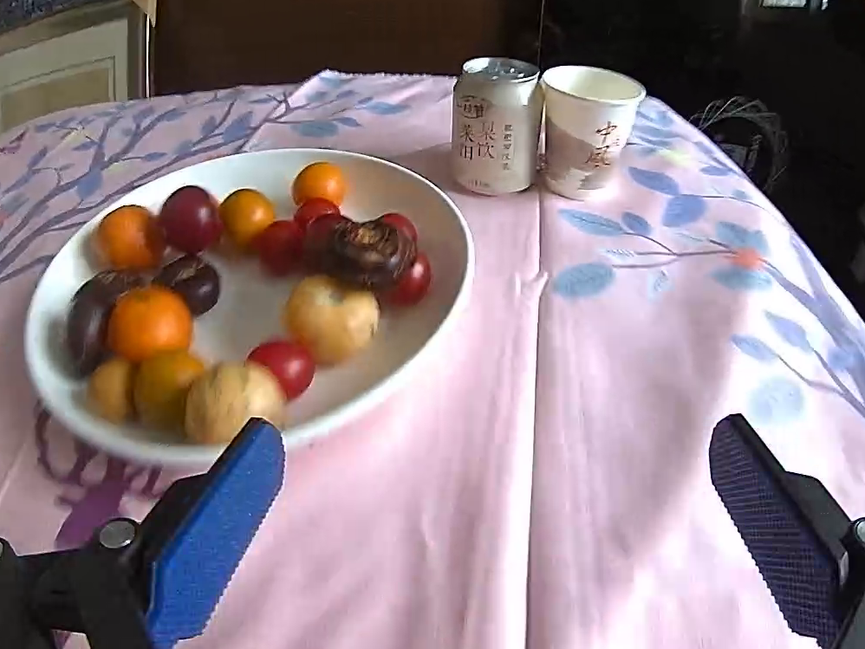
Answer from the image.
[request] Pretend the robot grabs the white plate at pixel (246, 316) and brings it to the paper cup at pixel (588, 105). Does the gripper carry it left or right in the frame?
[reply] Right.
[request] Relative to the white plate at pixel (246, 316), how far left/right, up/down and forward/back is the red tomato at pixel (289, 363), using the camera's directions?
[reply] Right 0.047 metres; down 0.015 metres; back 0.053 metres.
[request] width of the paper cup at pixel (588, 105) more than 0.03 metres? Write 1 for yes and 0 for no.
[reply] 1
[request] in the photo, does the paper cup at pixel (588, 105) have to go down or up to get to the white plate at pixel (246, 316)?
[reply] Down.
